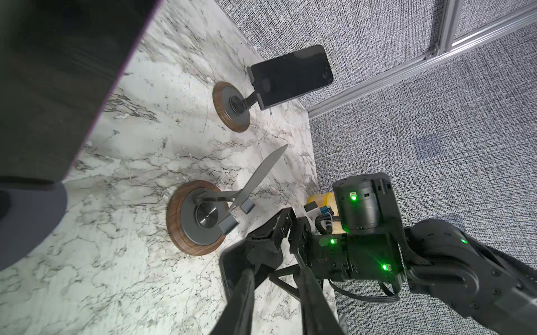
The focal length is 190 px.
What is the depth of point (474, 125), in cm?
53.9
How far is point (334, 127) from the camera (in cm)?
76.3
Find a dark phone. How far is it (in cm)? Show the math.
Pixel: (289, 76)
Endpoints: (254, 88), (328, 62)
Span in the image = sqrt((328 - 254)^2 + (88 - 62)^2) = 78 px
True span: about 14.3 cm
Depth = focal length * true span / span in the image = 190 * 14.3 / 78 = 34.8 cm
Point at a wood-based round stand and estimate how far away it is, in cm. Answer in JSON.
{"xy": [233, 116], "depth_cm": 34.5}
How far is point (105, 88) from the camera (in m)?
0.076
